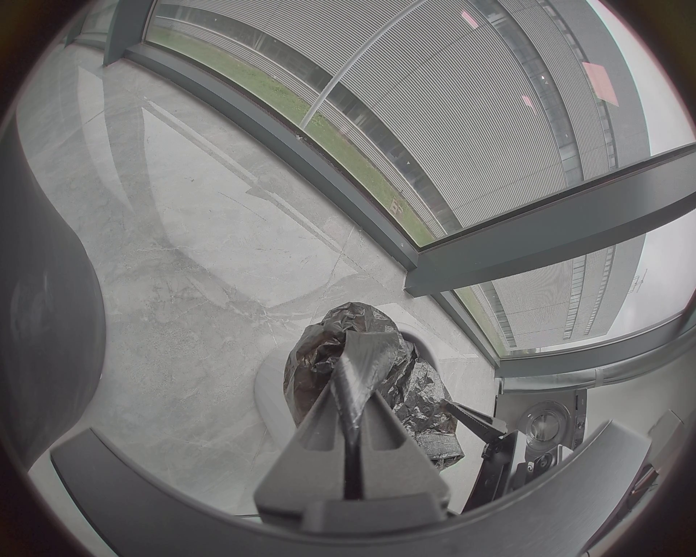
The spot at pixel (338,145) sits 43 centimeters from the camera.
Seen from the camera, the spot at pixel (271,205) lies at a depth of 38 centimeters.
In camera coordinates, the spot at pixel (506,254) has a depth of 39 centimeters.
